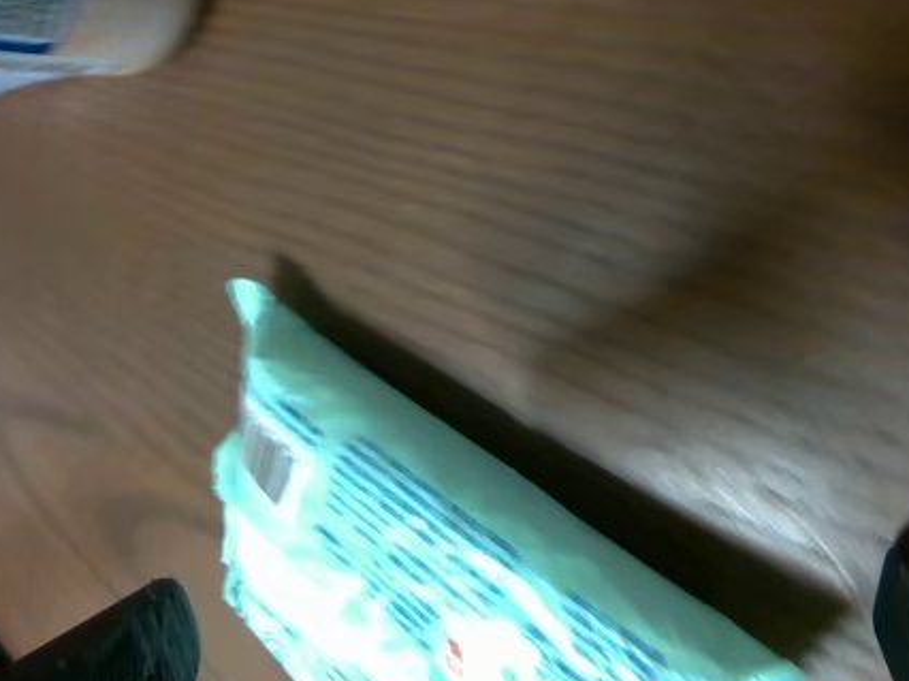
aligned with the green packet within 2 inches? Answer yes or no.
Yes.
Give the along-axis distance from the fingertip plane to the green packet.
Around 0.6 inches.
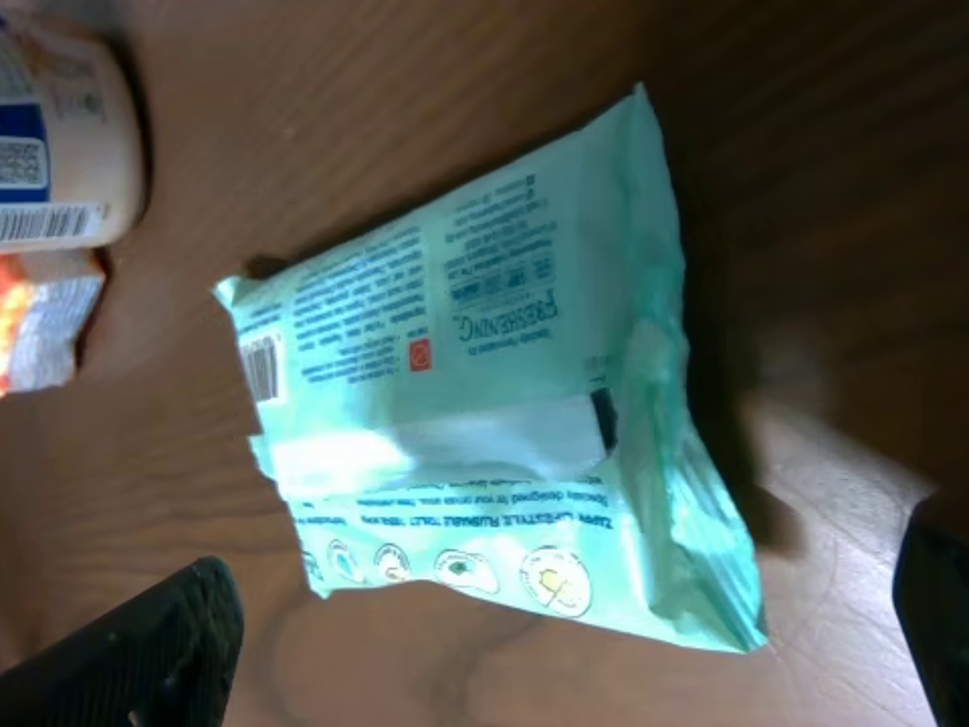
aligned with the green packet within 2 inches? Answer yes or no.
Yes.
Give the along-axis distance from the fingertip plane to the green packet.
Around 0.7 inches.
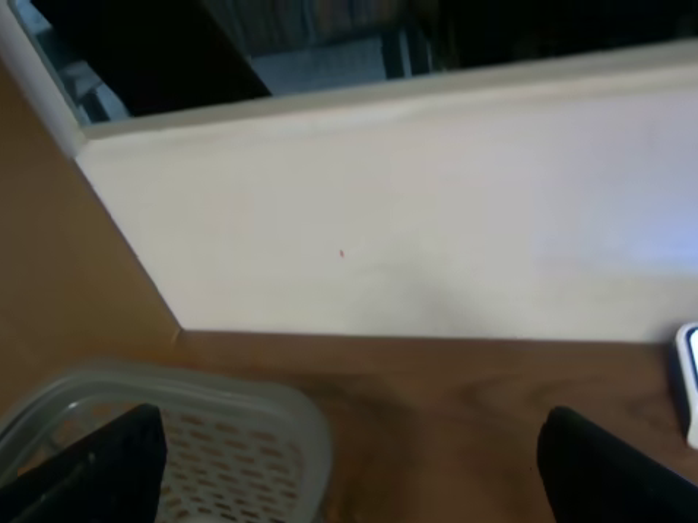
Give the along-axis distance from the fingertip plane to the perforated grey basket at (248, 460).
Around 9.0 inches.
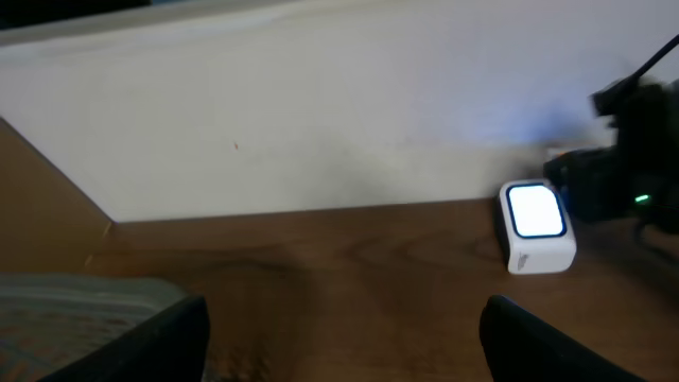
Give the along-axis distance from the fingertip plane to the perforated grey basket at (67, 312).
Around 6.1 inches.
